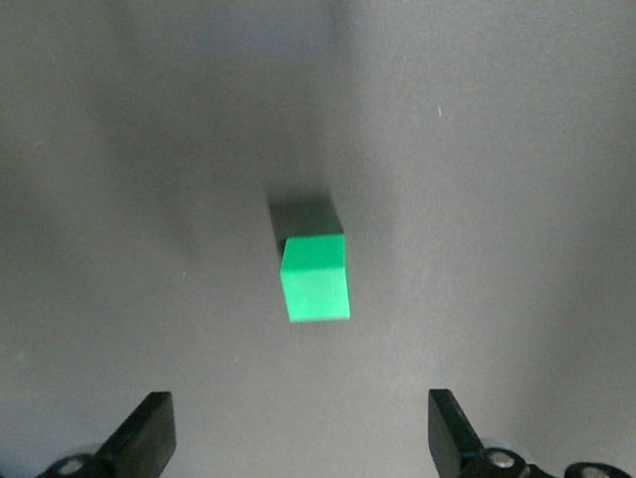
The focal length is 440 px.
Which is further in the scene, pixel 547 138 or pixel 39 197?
pixel 39 197

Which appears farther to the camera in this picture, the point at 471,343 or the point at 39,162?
the point at 471,343

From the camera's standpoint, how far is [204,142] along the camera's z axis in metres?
0.230

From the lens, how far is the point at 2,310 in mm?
301

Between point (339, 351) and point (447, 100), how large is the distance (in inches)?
7.13

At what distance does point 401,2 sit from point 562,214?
14.4 centimetres

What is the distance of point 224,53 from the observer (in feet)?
0.679

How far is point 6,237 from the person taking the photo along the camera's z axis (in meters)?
0.268

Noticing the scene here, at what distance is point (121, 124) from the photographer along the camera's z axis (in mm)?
227

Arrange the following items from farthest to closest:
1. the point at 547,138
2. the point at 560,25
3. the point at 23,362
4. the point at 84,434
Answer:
the point at 84,434 → the point at 23,362 → the point at 547,138 → the point at 560,25

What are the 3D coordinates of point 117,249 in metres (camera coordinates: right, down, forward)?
(-0.122, 0.007, 0.269)

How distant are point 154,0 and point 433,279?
0.208 metres

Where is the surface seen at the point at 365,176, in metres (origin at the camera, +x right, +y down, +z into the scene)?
(0.026, -0.034, 0.236)

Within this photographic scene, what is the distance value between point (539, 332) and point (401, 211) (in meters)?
0.136

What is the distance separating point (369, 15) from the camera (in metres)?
0.195

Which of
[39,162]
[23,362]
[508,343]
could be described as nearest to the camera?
[39,162]

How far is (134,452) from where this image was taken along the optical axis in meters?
0.121

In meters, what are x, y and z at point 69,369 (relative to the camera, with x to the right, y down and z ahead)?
(-0.188, 0.099, 0.330)

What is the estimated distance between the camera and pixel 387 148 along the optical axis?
22.7 centimetres

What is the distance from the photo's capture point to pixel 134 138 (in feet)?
0.759

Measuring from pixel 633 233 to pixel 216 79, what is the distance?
244 millimetres

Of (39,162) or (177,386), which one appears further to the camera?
(177,386)

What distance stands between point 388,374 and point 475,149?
176mm
